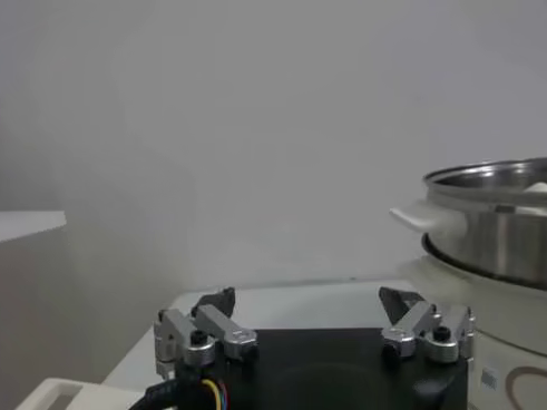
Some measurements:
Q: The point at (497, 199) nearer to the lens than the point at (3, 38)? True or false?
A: True
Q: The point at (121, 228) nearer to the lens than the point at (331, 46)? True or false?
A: False
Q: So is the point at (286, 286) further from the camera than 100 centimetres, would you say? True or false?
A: False
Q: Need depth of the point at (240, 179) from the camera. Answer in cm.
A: The camera is 68.1 centimetres from the point at (240, 179).
